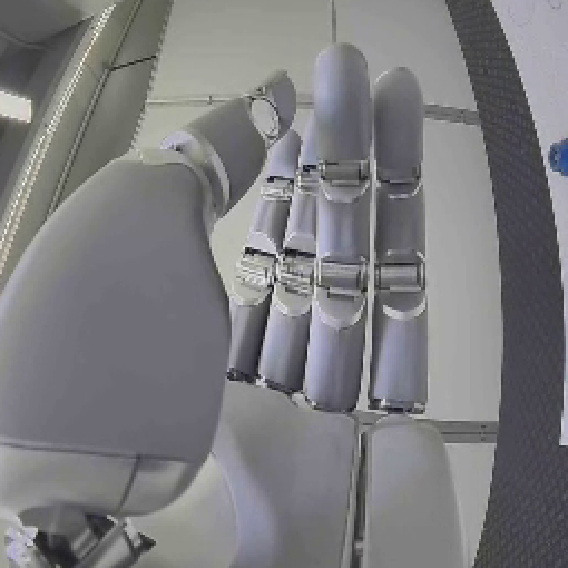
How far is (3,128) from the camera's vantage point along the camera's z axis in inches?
49.72

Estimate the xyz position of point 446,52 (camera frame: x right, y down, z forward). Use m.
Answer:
(0.753, -0.729, 1.085)

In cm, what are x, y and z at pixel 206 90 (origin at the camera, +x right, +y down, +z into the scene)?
(-33.4, -70.5, 122.4)

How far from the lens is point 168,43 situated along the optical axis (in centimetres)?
130.0

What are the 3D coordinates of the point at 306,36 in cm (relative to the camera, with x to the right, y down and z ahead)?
(14.4, -86.4, 117.9)

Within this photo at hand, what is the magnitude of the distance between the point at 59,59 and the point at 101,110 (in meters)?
0.421

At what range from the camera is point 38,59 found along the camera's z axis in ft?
4.355

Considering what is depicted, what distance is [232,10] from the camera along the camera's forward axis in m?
1.269

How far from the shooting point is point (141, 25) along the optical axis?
1679mm

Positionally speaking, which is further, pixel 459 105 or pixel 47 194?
pixel 47 194

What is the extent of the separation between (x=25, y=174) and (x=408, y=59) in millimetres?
1915

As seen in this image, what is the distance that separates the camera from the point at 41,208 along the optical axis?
1373 millimetres

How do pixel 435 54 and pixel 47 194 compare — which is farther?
pixel 47 194

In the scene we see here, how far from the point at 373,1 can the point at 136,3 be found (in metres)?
1.782

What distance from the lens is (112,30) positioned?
1619 mm

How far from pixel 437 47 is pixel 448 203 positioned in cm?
55.3

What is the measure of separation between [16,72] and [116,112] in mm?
805

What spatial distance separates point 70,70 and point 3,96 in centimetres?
49.9

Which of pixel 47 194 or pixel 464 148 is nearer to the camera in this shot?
pixel 464 148

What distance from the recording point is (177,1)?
52.36 inches

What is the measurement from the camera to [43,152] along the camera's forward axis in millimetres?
1206
